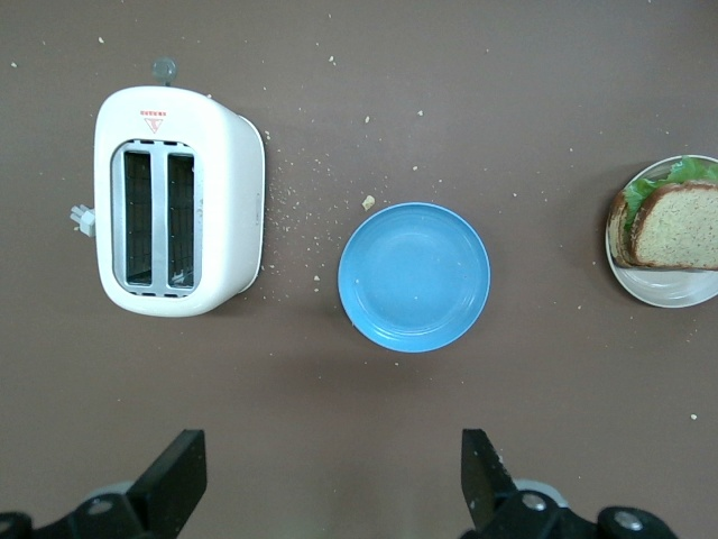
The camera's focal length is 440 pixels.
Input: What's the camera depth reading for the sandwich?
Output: 50.6 cm
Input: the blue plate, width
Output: 19.7 cm
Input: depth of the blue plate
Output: 58.3 cm
